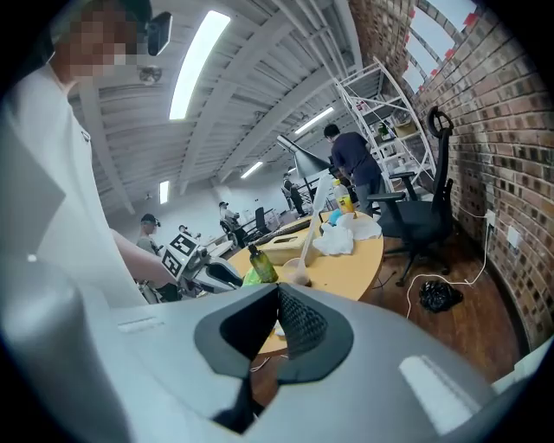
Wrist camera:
1. Range to point (371, 277)?
Approximately 0.25m.
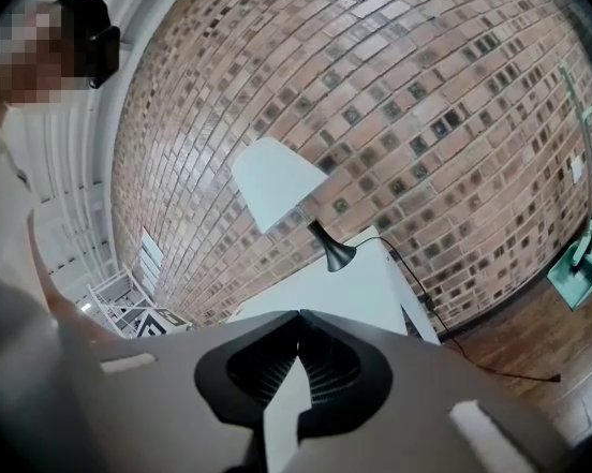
2. Range to point (337, 138)?
Approximately 0.40m.
